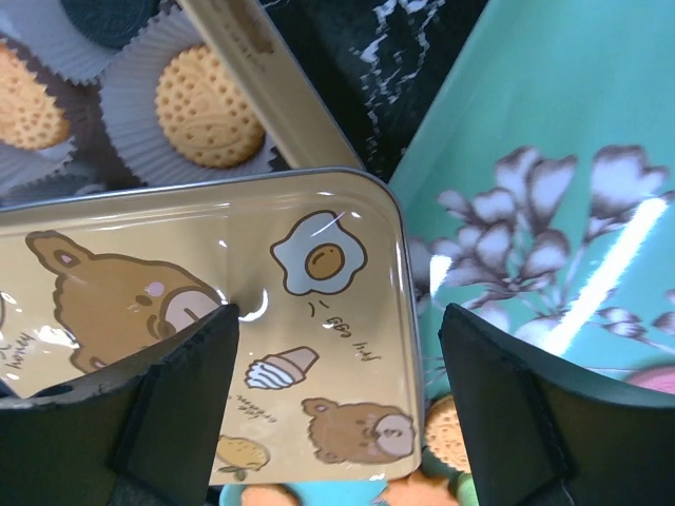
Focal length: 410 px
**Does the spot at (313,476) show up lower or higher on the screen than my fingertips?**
lower

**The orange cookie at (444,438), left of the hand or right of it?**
right

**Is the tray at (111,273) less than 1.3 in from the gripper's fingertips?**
no

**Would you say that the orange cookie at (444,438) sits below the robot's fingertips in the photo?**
yes

